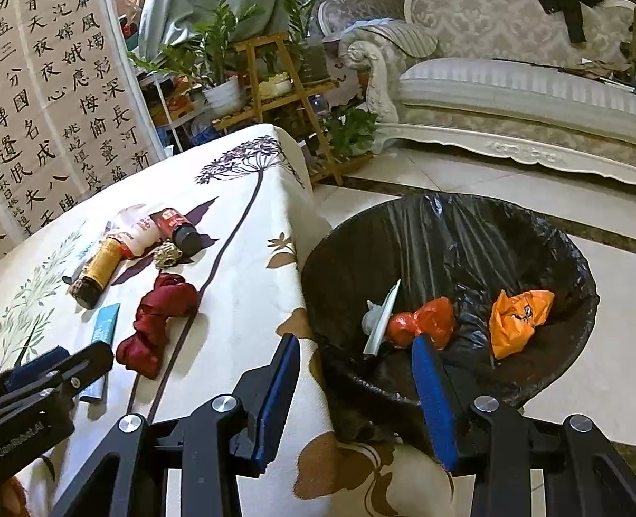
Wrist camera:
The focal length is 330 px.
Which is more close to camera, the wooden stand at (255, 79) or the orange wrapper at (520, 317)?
the orange wrapper
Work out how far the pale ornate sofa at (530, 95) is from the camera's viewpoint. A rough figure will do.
approximately 40 in
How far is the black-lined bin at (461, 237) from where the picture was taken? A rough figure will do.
approximately 14 in
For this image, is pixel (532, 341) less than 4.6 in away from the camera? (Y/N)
N
